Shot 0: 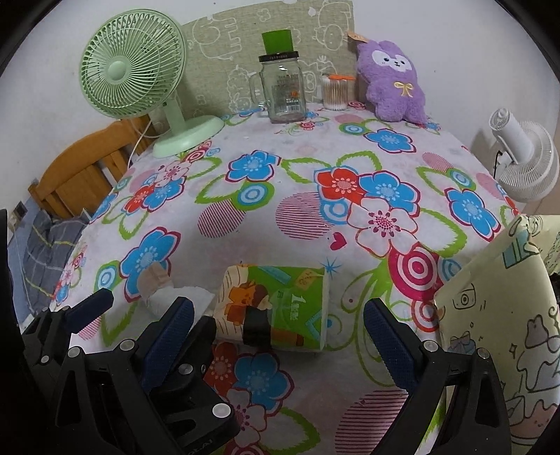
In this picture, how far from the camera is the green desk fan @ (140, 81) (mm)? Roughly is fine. approximately 216 millimeters
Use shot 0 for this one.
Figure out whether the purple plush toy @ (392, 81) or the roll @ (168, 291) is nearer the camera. the roll
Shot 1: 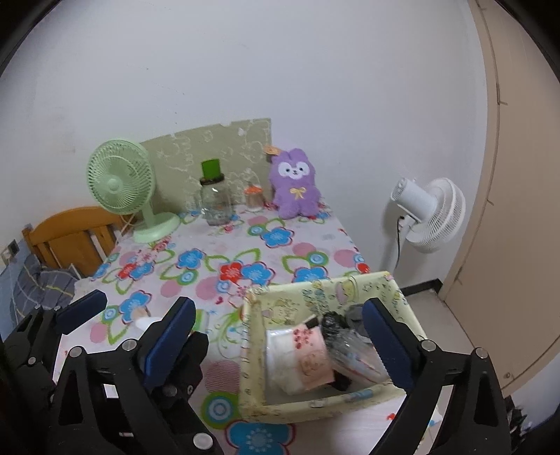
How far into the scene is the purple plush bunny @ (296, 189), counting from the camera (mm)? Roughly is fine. approximately 595 millimeters
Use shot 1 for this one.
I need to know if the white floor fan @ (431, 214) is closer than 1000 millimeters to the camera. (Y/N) Y
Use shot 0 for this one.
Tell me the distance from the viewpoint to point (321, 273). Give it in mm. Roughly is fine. approximately 135 millimeters
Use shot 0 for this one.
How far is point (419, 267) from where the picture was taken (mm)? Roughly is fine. approximately 149 millimeters
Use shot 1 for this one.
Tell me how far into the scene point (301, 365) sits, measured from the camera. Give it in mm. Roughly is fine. approximately 228 millimeters
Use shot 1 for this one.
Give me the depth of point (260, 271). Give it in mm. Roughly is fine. approximately 440 millimeters
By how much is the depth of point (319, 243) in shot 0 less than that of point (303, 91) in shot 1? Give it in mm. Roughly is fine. 372 millimeters
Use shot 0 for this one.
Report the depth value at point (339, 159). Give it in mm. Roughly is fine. approximately 260 millimeters
